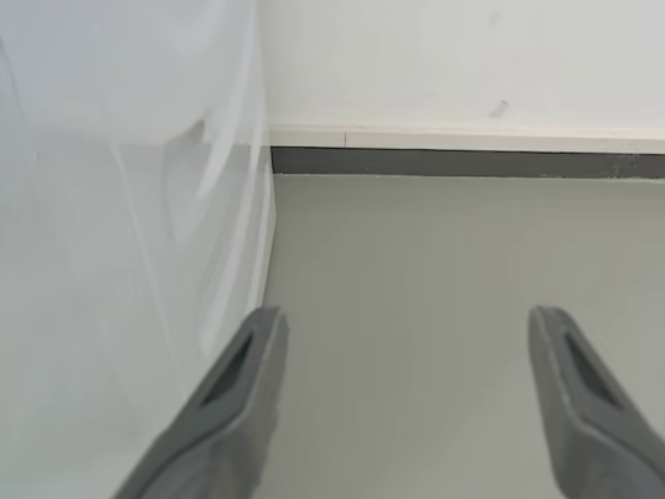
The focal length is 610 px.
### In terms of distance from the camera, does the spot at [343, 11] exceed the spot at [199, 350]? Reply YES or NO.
YES

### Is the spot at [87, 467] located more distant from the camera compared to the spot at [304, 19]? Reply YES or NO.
NO

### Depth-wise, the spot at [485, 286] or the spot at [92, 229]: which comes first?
The spot at [92, 229]

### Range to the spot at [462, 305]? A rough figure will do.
27 inches

